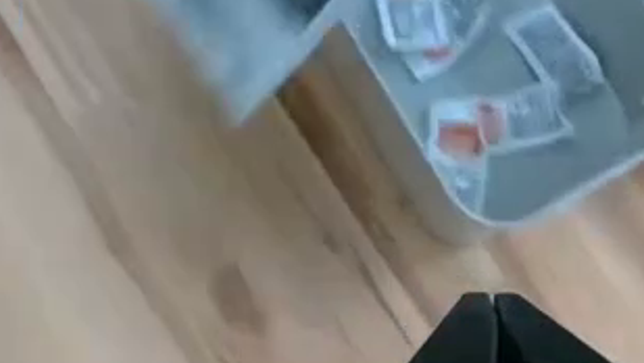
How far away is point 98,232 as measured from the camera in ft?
1.029

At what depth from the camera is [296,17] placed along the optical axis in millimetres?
157

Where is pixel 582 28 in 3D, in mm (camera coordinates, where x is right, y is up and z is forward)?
(136, 80, 337)

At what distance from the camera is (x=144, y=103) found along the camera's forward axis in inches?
13.04

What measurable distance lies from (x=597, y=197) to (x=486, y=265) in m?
0.069

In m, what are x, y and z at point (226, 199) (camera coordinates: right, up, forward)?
(-0.042, -0.008, 0.319)

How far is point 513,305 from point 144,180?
0.818 ft

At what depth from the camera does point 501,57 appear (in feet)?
1.108

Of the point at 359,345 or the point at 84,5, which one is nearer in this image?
the point at 359,345

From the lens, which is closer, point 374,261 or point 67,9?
point 374,261

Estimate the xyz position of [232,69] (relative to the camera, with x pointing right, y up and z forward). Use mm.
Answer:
(-20, 26, 165)

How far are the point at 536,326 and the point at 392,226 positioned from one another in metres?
0.230

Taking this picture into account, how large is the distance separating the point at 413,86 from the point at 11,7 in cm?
19.1

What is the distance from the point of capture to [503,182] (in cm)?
31.6

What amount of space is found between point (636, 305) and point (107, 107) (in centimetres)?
26.7

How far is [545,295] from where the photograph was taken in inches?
12.10

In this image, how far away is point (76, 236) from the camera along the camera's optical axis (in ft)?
1.027

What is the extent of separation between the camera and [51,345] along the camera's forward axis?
0.300 metres

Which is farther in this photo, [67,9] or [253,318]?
[67,9]

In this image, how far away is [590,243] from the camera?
315 millimetres

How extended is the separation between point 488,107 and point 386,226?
0.255 ft
